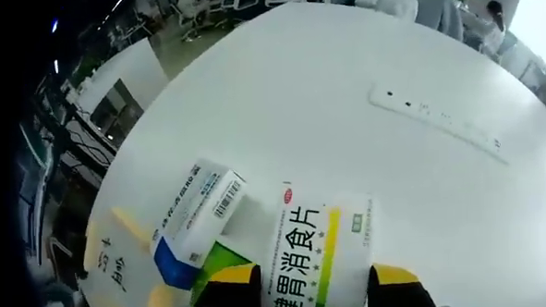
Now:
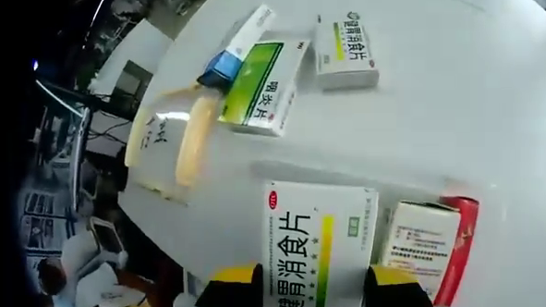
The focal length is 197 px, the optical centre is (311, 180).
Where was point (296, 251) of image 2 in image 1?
moved
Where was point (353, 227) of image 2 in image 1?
moved
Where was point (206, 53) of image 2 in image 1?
[175, 164]
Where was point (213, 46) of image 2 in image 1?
[184, 159]
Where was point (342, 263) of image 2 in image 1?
moved
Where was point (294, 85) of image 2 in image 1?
hidden
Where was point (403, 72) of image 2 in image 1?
hidden
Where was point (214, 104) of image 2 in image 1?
hidden
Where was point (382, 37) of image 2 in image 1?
[389, 225]
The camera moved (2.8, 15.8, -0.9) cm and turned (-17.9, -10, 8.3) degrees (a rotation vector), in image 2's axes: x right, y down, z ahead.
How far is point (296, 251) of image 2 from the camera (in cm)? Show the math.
Same point in image 1: it moved, so can't triangulate
Depth ≈ 9.8 cm
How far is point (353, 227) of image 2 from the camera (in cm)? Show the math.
Same point in image 1: it moved, so can't triangulate
Depth ≈ 9.6 cm
